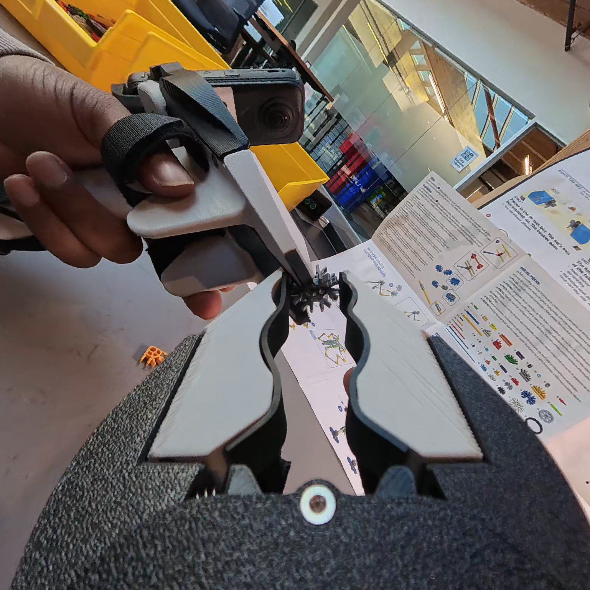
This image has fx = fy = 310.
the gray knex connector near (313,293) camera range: 0.13 m
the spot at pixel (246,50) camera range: 3.68 m
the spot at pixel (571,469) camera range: 0.32 m
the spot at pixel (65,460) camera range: 0.15 m
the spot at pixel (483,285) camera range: 0.40 m
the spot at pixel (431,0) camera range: 4.28 m
